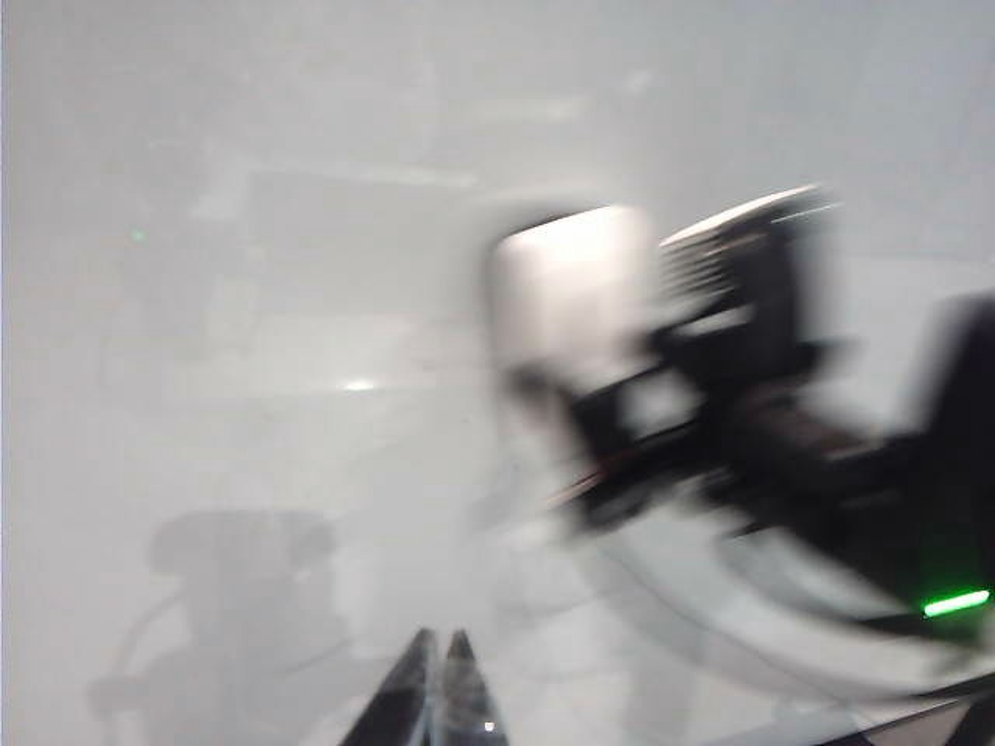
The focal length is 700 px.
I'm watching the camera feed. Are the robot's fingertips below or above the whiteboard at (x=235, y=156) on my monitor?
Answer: below
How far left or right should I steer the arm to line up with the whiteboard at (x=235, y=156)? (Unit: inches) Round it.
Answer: 6 in to the left
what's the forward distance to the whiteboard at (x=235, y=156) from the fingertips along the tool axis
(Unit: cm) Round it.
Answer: 37 cm
